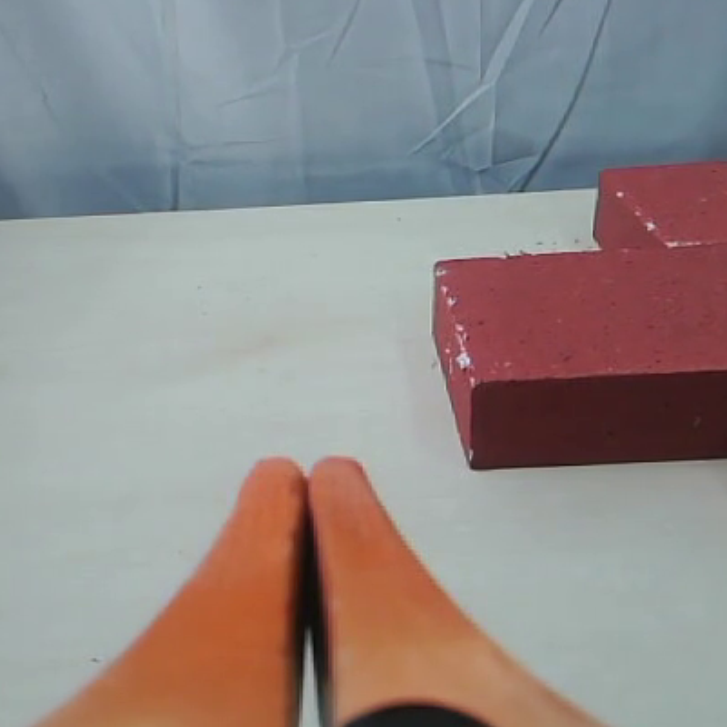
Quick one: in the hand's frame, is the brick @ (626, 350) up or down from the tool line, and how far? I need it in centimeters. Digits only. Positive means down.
+9.5
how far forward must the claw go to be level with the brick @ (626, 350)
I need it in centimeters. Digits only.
26.8
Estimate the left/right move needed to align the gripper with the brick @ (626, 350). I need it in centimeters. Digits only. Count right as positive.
+14.7
